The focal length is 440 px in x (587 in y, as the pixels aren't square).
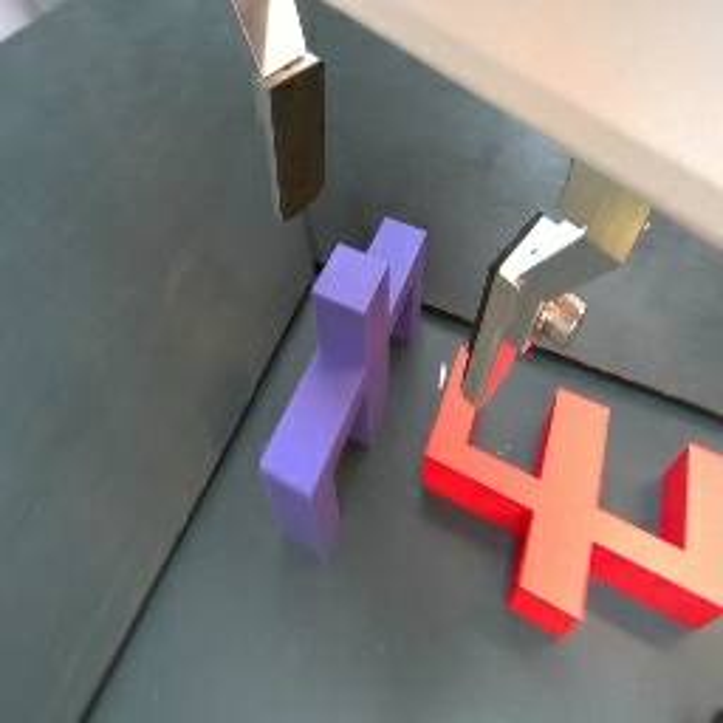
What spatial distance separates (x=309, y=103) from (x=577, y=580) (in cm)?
20.9

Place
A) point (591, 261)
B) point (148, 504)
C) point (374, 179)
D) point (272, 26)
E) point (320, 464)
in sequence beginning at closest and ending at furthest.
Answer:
point (591, 261) < point (272, 26) < point (320, 464) < point (148, 504) < point (374, 179)

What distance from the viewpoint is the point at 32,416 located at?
22.7 cm

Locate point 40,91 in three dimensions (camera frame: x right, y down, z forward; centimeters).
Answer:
(-17.8, -11.7, 25.0)

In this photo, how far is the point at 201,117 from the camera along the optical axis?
0.32 m

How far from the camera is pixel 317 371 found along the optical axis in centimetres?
24.5

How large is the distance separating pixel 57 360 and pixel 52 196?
7.1 cm

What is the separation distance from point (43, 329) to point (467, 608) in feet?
0.85

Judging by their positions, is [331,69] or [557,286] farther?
[331,69]

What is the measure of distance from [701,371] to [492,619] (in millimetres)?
183

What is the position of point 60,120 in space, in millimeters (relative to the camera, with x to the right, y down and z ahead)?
(-170, -107, 255)

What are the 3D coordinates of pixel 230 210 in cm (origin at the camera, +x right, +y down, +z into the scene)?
(-9.0, -8.5, 32.2)

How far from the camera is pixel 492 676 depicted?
0.756 feet

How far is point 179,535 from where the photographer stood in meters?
0.27

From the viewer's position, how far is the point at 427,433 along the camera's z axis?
300mm

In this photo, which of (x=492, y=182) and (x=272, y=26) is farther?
(x=492, y=182)

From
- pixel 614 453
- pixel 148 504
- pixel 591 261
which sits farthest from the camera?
pixel 614 453

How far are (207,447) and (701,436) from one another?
322mm

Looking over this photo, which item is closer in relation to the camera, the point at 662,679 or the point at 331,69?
the point at 662,679

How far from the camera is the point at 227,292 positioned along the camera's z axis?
12.27 inches

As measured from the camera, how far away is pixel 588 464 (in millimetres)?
249

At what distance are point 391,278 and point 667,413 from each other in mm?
200

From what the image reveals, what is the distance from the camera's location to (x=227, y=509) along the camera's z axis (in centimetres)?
28.3
